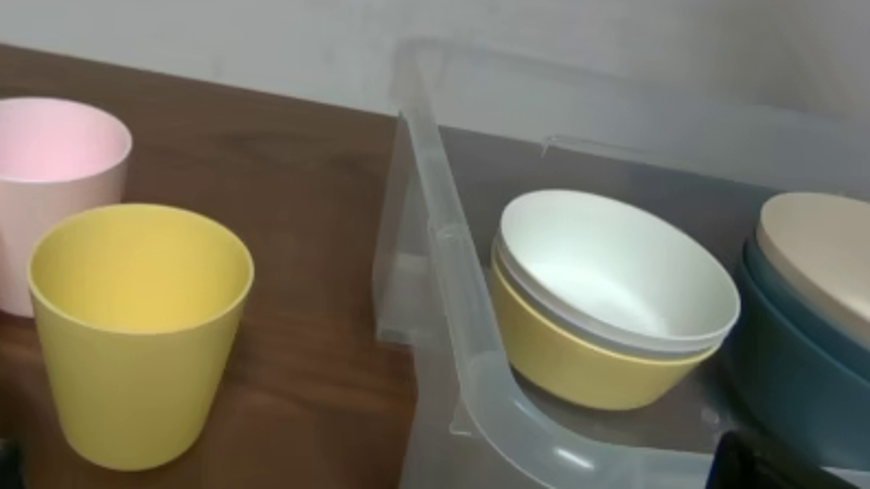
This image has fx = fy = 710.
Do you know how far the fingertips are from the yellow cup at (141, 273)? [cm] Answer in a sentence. The gap between the jaw tips and the yellow cup at (141, 273) is about 21.6 centimetres.
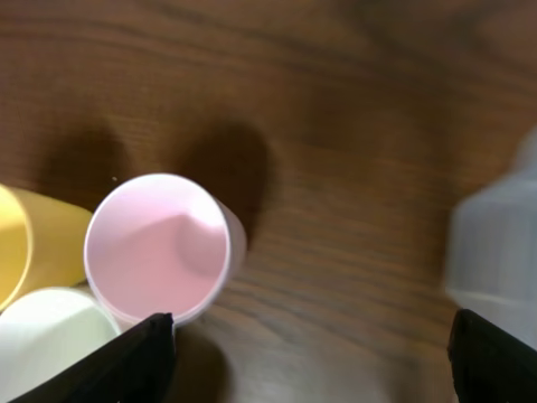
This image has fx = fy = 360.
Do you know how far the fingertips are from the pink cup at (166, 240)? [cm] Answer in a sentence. The gap between the jaw tips and the pink cup at (166, 240) is about 19.1 centimetres.
